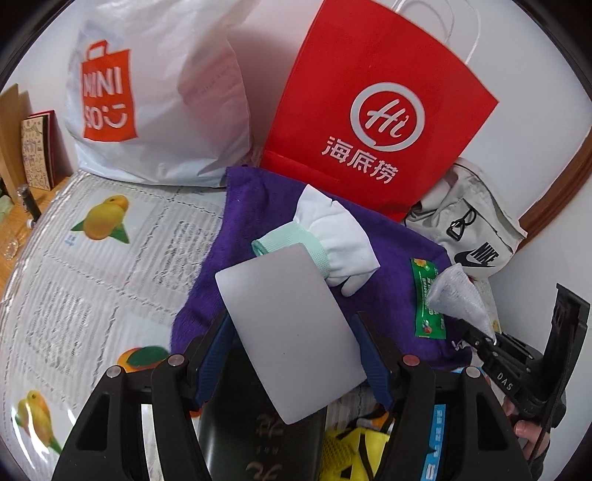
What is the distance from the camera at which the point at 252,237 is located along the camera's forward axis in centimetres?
21.5

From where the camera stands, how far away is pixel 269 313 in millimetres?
99

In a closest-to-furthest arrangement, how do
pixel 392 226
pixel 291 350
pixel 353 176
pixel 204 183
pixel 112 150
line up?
1. pixel 291 350
2. pixel 112 150
3. pixel 204 183
4. pixel 353 176
5. pixel 392 226

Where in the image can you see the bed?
(92, 259)

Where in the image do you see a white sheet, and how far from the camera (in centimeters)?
(286, 333), 9.8 centimeters

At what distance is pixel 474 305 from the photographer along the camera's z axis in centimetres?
17.8

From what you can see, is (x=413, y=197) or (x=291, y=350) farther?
(x=413, y=197)

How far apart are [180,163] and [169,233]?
0.241ft

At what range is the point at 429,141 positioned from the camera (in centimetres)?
20.4

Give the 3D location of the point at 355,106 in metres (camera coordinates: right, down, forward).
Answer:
(0.065, -0.156, 0.192)

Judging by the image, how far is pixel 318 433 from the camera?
0.362 feet

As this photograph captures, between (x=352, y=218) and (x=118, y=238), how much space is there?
0.819 ft

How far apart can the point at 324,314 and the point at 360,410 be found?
0.157m

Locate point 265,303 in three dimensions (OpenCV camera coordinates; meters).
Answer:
(-0.012, 0.021, 0.100)

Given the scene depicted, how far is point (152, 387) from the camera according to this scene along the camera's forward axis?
0.178 feet

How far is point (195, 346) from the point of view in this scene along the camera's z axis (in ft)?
0.261

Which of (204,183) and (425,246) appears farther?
(425,246)

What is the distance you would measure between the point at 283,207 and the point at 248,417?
8.42 inches

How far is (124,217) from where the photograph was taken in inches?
7.68
